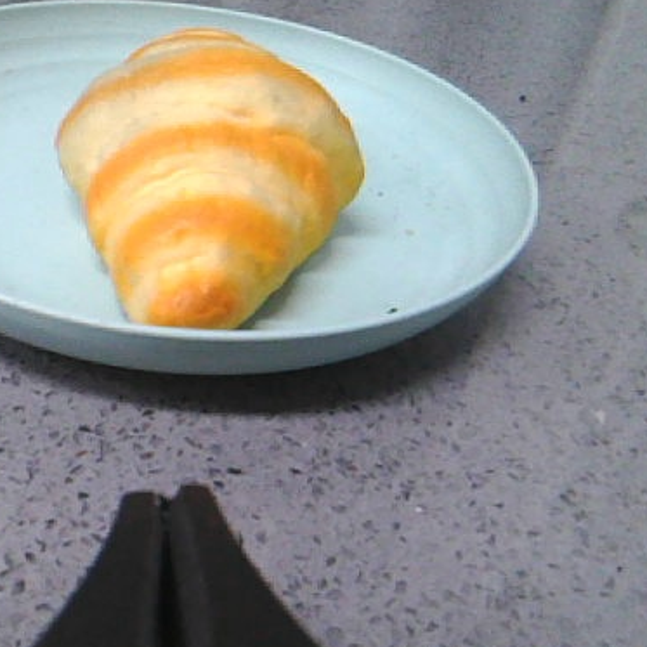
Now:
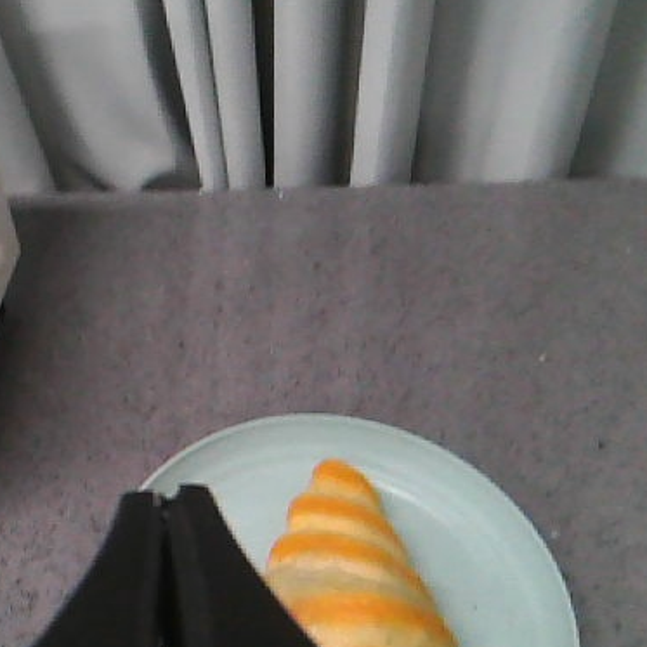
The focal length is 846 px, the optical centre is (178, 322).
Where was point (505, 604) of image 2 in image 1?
[421, 184]
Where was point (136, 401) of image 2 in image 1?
out of view
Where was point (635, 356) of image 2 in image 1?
[552, 48]
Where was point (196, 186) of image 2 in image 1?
out of view
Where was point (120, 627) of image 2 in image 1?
on the gripper
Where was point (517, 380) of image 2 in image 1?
[422, 52]
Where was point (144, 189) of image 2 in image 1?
out of view
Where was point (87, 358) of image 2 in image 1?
out of view
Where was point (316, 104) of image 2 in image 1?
out of view
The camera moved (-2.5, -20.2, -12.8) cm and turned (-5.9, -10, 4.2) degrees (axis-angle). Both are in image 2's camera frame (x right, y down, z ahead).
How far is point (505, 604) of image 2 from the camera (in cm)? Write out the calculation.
In image 1: (421, 184)
Lens distortion: small
Corrected for the turn = (421, 184) rotated by (5.9, 10, -4.2) degrees = (584, 55)
Disparity in y = 55 - 604 = -549 px
Pixels from centre = 55 - 322 = -267 px
Depth = (focal length · move down - pixels from centre · move ahead) / disparity = (846 · (-20.2) - (-267) · (-12.8)) / (-549) = (-17089.2 - 3417.6) / (-549) = -20506.8 / (-549) = 37.4 cm
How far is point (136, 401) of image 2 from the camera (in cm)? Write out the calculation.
In image 1: out of view, so can't triangulate
Depth ≈ 48.7 cm
